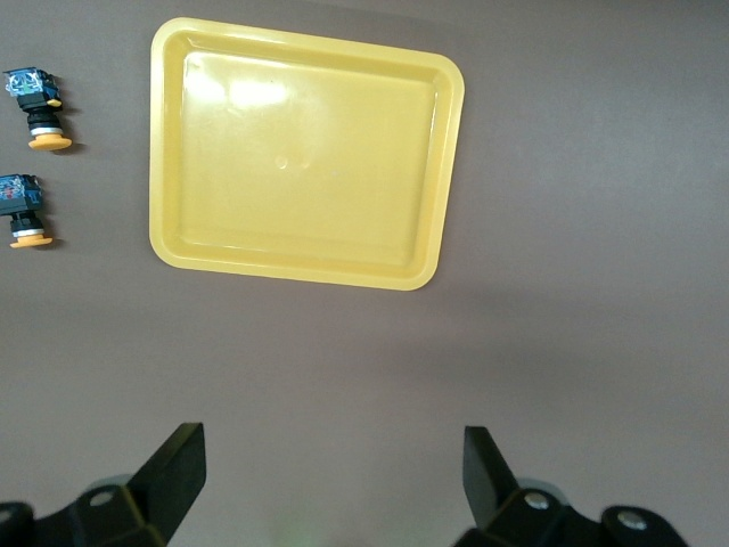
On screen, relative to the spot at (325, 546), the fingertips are higher.
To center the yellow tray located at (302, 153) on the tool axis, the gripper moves 6.1cm to the left and 16.0cm up.
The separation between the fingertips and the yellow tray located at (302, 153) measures 40.8cm.
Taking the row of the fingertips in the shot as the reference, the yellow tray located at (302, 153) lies above it.
